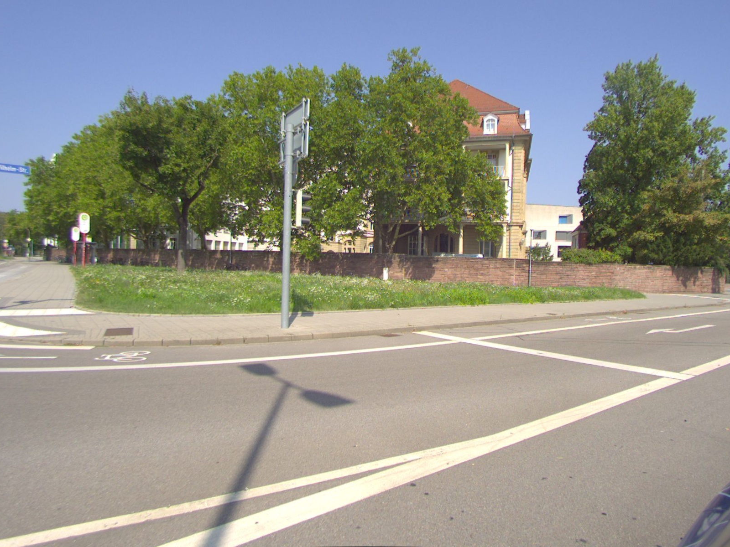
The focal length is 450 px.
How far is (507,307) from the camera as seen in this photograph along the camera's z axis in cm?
1729

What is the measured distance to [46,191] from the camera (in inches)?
2166

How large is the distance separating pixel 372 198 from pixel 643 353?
30555 mm

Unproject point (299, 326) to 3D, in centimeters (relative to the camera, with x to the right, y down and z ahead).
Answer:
(-156, 121, 1079)

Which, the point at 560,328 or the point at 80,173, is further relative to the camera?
the point at 80,173

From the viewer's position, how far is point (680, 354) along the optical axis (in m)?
8.90

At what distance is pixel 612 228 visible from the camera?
5913 cm

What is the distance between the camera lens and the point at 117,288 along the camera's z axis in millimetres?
13979

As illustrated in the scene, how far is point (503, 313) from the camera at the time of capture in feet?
50.3

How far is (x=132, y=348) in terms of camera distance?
322 inches

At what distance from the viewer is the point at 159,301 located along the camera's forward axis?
40.3 ft

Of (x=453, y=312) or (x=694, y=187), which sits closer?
(x=453, y=312)

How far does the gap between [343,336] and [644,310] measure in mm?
16060

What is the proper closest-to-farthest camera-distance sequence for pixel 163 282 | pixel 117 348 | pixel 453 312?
pixel 117 348 < pixel 453 312 < pixel 163 282

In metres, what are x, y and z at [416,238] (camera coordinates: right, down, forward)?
(5.71, -3.74, 49.52)

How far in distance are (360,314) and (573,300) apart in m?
13.8

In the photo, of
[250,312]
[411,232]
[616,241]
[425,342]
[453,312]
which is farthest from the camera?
[616,241]

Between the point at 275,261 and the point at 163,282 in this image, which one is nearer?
the point at 163,282

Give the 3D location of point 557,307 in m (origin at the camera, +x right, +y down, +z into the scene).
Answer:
(7.83, 1.33, 18.38)

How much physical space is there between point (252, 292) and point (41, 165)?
184 feet

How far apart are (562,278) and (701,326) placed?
23.3 meters

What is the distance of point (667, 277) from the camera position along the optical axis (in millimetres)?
37836

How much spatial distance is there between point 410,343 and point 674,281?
125 ft
